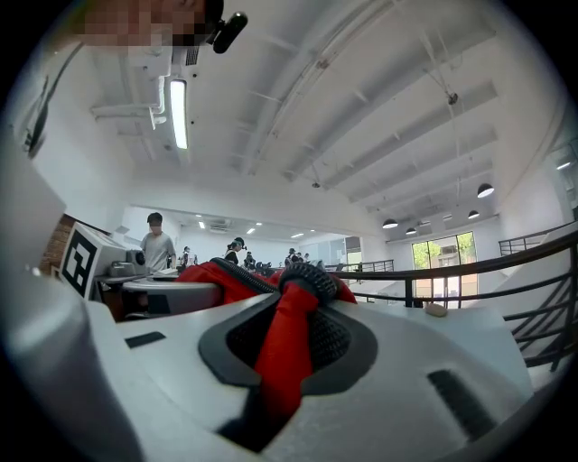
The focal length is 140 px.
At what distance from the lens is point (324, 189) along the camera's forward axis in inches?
178.67

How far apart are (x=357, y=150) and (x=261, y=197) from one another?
2723 mm

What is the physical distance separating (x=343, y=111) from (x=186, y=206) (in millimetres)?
3736

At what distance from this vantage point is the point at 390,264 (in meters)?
6.29

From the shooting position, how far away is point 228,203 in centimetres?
309.7

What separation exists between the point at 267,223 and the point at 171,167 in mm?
2852

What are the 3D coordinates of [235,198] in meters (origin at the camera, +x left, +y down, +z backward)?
(1.352, -0.724, -3.191)

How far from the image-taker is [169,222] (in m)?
5.31

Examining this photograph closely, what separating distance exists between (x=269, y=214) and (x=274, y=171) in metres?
1.23

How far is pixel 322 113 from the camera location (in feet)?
6.55

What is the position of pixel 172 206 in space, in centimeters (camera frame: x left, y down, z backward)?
(263.1, -49.2, -246.4)

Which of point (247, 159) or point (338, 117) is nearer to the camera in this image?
point (338, 117)

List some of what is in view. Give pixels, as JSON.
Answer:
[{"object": "red strap", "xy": [286, 338]}]

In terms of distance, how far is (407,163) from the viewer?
2994mm

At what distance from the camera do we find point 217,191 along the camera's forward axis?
2.99m

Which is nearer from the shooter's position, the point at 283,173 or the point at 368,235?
the point at 283,173

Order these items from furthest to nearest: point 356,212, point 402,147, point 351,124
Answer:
point 356,212
point 402,147
point 351,124

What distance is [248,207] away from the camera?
334.0 cm
